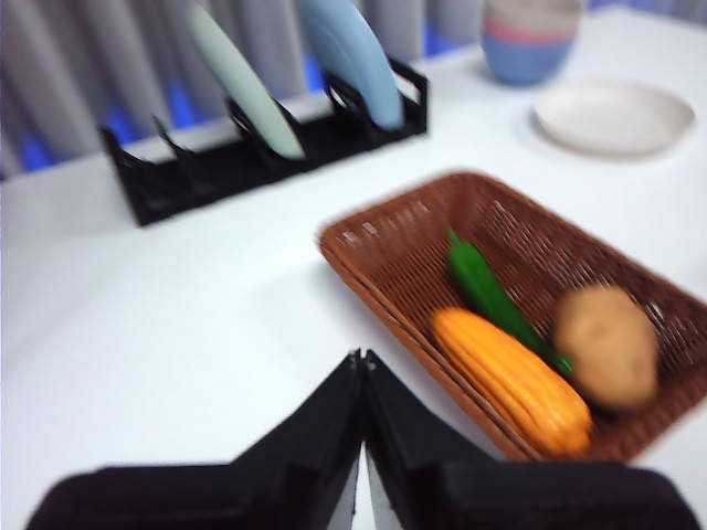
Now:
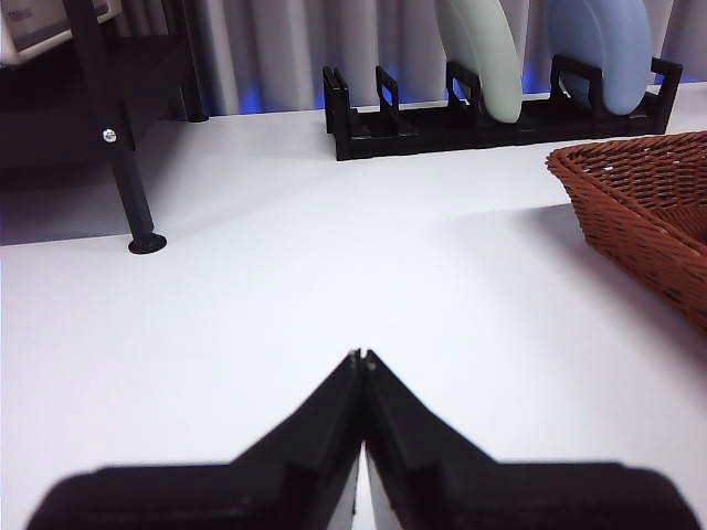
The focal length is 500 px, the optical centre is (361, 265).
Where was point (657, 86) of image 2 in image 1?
[417, 91]
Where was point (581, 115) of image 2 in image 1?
[356, 133]
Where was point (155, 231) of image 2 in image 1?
out of view
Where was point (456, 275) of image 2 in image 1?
[261, 356]
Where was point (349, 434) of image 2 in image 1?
on the gripper
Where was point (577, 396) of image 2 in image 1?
hidden
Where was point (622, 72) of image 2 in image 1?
[379, 99]
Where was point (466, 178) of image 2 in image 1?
[264, 227]
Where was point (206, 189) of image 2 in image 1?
[5, 301]
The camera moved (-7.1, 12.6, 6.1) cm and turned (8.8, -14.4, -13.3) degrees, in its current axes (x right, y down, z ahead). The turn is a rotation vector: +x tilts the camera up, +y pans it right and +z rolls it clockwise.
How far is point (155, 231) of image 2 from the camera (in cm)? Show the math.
Match in image 1: out of view, so can't triangulate
Depth ≈ 42.8 cm
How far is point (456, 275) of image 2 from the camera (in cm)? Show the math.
Match in image 1: (261, 356)
Lens distortion: small
Corrected for the turn = (261, 356) rotated by (-8.8, 14.4, 13.3) degrees = (358, 423)
Shift in y = 423 - 275 = 148 px
Pixels from centre = 423 - 265 = 158 px
Depth = (focal length * move down - pixels from centre * move ahead) / shift = (500 * 12.6 - 158 * 6.1) / 148 = (6300 - 963.8) / 148 = 5336.2 / 148 = 36.1 cm
